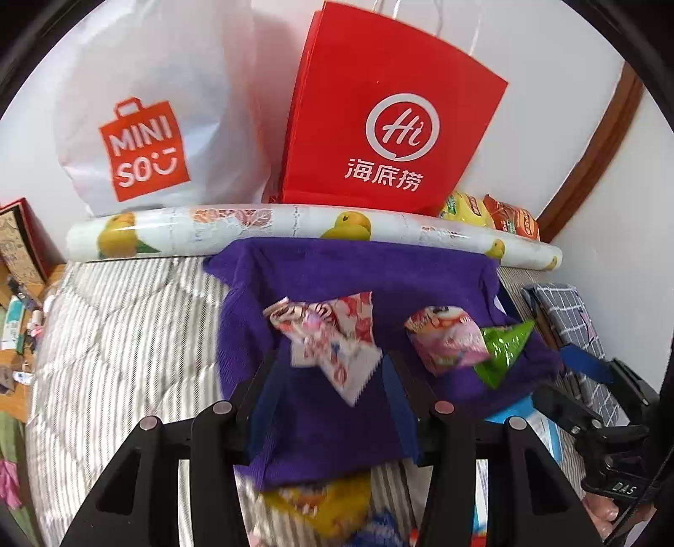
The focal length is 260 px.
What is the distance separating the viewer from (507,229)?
43.0 centimetres

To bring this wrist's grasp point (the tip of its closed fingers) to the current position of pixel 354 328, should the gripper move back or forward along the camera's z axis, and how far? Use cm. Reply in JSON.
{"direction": "forward", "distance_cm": 7.5}

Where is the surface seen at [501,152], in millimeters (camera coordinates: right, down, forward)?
(331, -273, 372)

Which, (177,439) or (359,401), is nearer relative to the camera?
(177,439)

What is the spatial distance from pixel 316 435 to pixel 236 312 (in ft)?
0.363

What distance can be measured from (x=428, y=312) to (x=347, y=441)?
0.458ft

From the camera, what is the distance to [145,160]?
6.75 inches

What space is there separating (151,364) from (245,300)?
0.105 metres

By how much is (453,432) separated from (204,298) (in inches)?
9.16

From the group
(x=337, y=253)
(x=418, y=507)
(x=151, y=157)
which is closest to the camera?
(x=418, y=507)

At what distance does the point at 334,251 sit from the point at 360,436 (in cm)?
17.9

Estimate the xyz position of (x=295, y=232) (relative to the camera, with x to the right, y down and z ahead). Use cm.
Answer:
(-3.6, -5.9, 24.9)

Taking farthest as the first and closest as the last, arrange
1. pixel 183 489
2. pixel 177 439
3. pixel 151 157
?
pixel 151 157 > pixel 183 489 > pixel 177 439

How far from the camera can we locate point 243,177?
0.246 m

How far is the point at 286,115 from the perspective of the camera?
0.281m

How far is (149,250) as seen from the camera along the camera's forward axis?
0.213m

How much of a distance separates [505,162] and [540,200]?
0.216 m

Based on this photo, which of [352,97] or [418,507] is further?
[352,97]

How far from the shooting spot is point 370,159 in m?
0.260

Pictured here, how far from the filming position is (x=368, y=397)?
0.201 metres

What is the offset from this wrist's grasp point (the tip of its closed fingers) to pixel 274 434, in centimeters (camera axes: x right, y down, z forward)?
(-3.7, 5.5, 1.4)

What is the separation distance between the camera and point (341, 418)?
0.186 metres

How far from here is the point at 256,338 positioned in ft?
0.611

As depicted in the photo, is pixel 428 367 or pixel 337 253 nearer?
pixel 428 367

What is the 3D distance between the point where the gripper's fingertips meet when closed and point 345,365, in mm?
32

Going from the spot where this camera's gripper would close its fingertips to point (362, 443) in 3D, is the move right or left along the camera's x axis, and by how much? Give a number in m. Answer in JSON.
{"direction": "right", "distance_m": 0.021}

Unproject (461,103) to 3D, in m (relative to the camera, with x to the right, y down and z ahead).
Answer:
(0.141, -0.207, 0.200)
